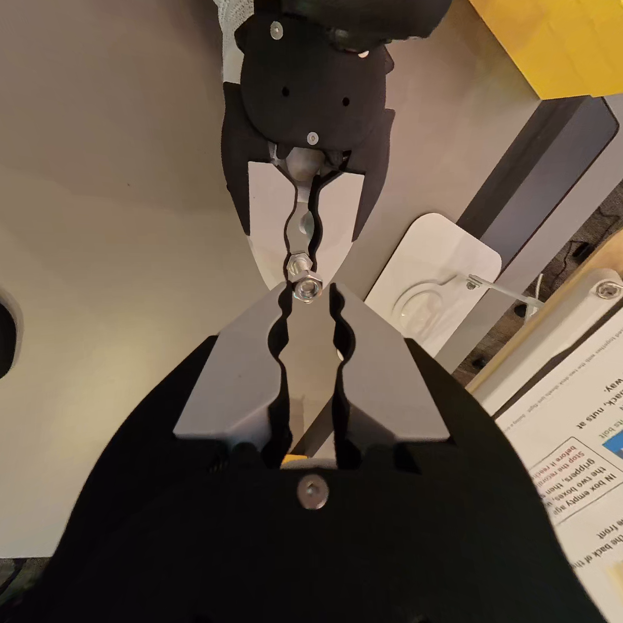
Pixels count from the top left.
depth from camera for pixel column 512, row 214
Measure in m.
0.331 metres

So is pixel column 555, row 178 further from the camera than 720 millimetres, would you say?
no

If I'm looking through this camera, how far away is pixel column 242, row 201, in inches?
5.9 inches

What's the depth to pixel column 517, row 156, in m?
0.297 metres

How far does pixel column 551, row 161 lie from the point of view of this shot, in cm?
31.0 centimetres

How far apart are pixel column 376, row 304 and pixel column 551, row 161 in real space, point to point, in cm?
26.3 centimetres

